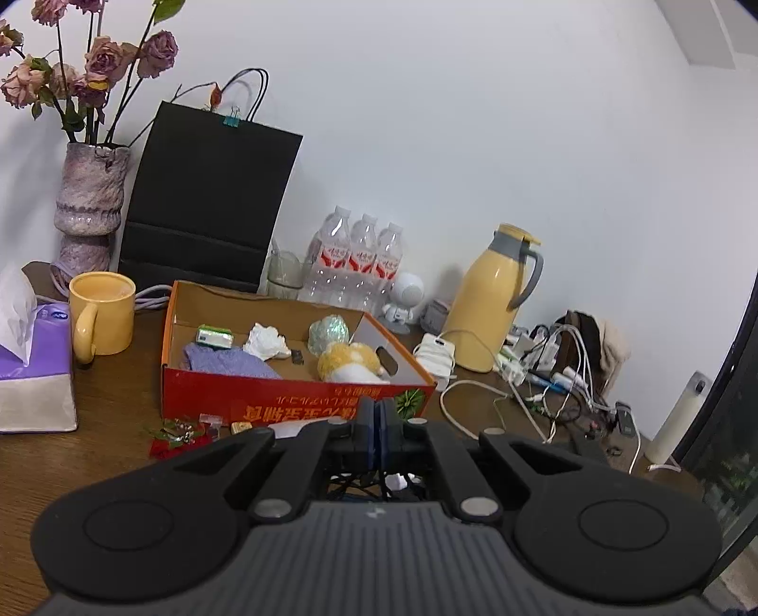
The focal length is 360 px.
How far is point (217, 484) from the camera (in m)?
0.063
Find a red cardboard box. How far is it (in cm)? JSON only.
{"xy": [294, 403], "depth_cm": 35.5}
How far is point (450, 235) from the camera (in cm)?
83.4
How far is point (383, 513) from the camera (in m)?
0.058
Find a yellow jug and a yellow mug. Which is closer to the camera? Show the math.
Yellow jug: pixel (493, 299), depth ~ 68.7 cm
Yellow mug: pixel (102, 313), depth ~ 31.6 cm
Compare the depths: 31.6 < 68.7
Closer: yellow mug
